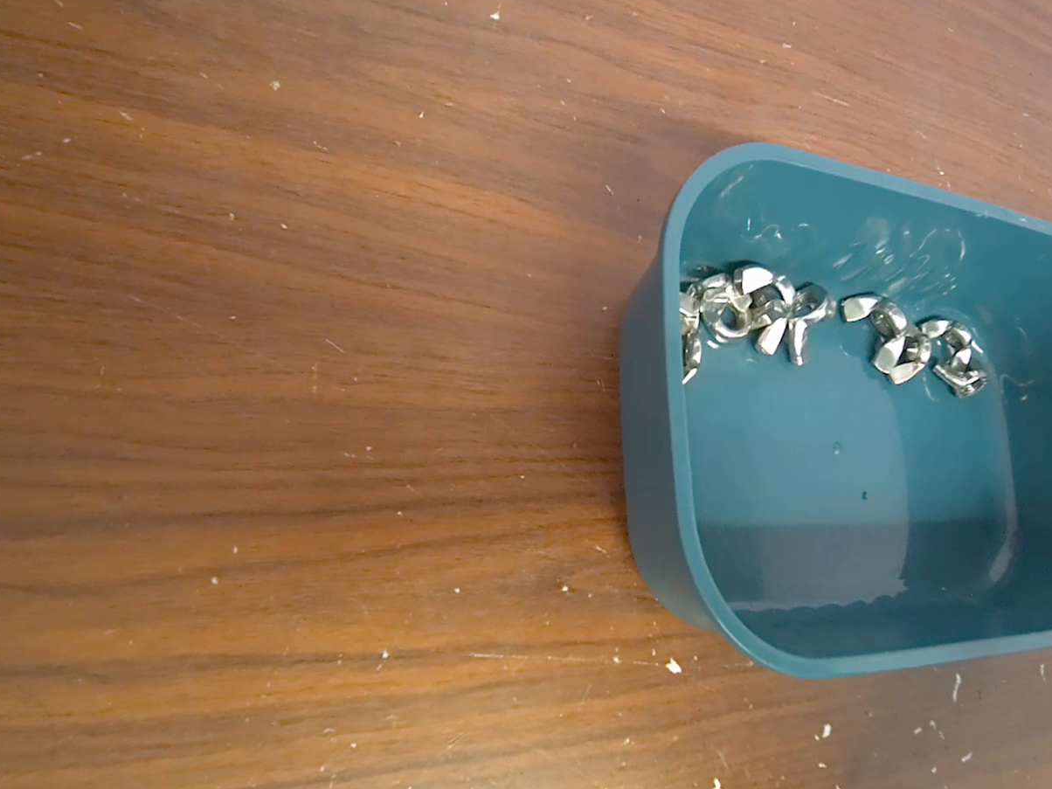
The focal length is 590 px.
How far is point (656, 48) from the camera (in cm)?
27.3
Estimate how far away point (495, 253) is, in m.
0.228
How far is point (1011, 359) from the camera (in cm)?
31.5
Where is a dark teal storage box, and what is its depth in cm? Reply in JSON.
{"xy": [874, 526], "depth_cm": 28.0}
